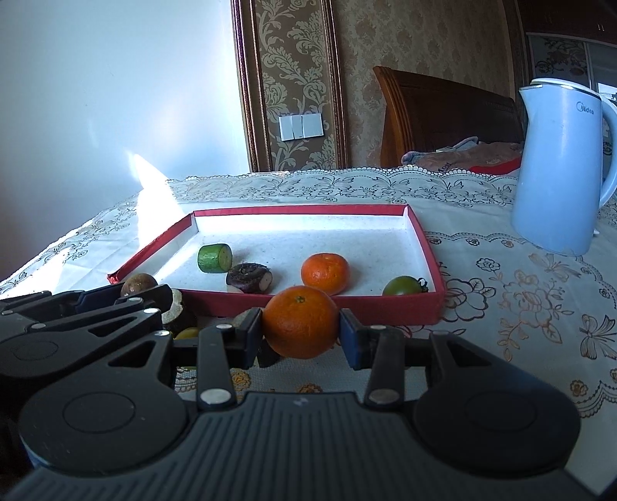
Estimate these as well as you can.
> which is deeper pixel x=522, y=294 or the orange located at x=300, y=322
pixel x=522, y=294
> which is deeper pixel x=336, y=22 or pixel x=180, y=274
pixel x=336, y=22
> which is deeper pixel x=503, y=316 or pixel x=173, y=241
pixel x=173, y=241
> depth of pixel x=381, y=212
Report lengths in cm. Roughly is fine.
36 centimetres
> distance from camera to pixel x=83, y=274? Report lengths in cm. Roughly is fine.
33 centimetres
